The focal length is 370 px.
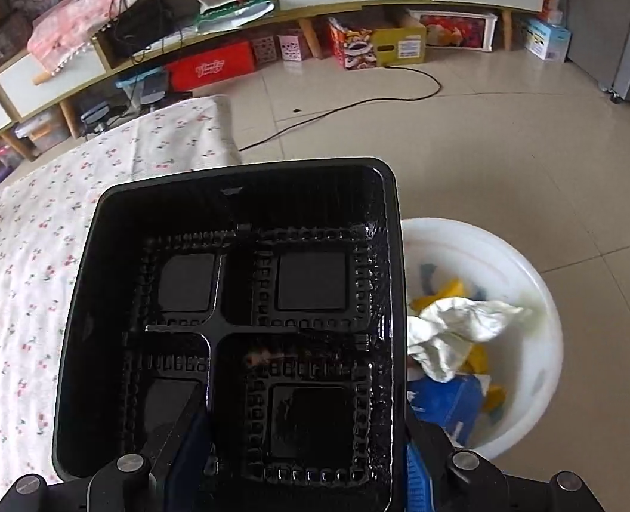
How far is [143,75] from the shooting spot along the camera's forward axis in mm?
962

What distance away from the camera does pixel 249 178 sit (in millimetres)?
125

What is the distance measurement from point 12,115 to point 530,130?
5.223 ft

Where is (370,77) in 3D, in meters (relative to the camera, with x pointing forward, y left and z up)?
(1.016, -0.169, 0.543)

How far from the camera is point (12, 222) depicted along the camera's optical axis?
0.348m

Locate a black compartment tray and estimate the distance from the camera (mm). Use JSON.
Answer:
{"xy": [235, 331], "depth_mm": 109}

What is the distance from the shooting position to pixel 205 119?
1.312 feet

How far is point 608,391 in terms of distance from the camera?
0.448 meters

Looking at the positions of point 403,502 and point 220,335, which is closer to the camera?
point 403,502

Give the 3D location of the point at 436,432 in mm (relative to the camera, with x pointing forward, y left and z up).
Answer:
(83, -32, -45)

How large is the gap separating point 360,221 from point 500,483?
9.9cm

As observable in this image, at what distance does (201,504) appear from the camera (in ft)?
0.263

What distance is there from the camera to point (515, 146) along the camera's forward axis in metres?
0.795

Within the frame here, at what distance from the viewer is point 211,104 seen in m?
0.423

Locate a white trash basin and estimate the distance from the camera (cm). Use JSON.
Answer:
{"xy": [516, 296], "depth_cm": 26.6}

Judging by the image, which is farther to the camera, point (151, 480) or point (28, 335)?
point (28, 335)

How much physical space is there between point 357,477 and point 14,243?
44.0 cm

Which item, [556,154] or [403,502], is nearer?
[403,502]

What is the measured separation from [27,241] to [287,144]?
2.094ft
